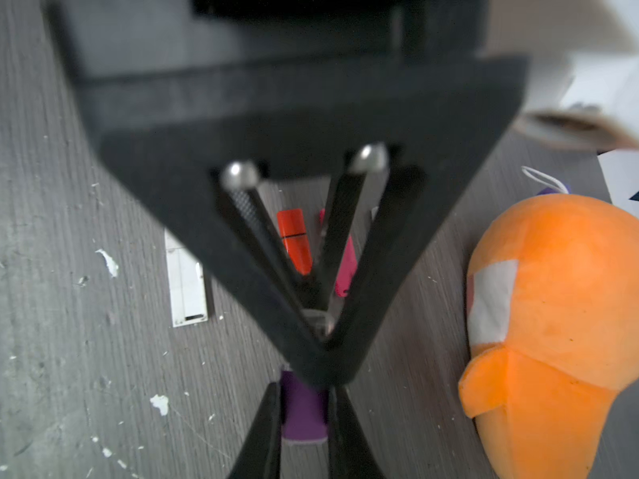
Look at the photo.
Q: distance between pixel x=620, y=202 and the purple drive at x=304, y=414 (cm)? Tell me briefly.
The segment joining pixel x=620, y=202 and the purple drive at x=304, y=414 has a length of 48.3cm.
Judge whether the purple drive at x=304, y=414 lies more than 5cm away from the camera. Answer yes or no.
Yes.
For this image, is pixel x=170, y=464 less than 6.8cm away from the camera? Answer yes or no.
No.
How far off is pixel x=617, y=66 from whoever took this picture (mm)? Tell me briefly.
The estimated depth of pixel x=617, y=66 from the camera is 65mm.
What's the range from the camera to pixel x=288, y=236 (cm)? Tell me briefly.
Looking through the camera, pixel x=288, y=236 is about 17.3cm away.
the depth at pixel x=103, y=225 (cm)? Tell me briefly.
Relative to the camera, pixel x=103, y=225 sits at a depth of 14.3cm.
